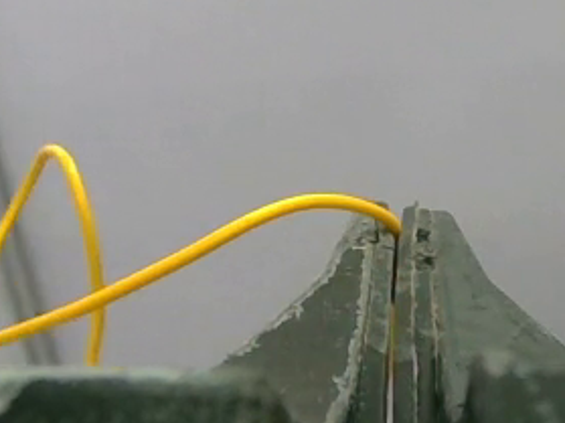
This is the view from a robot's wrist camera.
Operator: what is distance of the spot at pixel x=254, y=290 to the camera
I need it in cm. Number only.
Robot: 107.2
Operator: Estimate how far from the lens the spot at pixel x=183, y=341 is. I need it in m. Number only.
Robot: 1.137
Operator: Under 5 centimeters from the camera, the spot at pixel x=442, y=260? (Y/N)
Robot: N
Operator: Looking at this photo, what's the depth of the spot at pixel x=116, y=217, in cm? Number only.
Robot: 109.3
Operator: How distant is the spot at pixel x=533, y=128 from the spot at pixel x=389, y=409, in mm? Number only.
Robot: 850
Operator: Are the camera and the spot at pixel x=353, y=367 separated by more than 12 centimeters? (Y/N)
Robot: N
